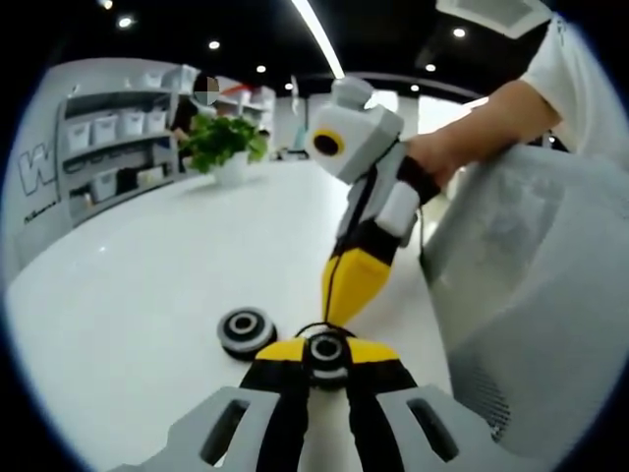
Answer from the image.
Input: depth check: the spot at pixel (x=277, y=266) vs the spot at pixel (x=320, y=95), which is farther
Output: spot at pixel (x=320, y=95)
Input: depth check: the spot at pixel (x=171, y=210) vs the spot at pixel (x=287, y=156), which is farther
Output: spot at pixel (x=287, y=156)
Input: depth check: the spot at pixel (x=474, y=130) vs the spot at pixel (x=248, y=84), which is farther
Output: spot at pixel (x=248, y=84)
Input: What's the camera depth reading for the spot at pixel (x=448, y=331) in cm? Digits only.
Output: 17.6
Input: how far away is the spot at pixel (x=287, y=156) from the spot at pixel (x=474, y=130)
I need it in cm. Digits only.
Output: 200.9
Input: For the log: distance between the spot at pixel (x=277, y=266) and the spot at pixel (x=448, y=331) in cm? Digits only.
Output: 20.7
